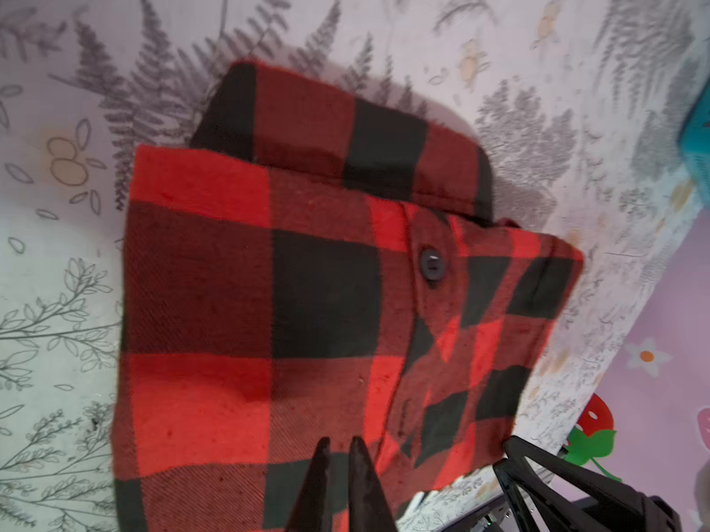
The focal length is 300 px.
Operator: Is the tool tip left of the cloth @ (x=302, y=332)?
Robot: No.
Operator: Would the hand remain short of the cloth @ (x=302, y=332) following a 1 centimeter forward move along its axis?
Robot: Yes.
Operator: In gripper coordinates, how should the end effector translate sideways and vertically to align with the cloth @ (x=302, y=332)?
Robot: 1.3 cm to the left and 2.7 cm up.
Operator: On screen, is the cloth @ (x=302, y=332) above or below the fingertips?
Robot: Above.
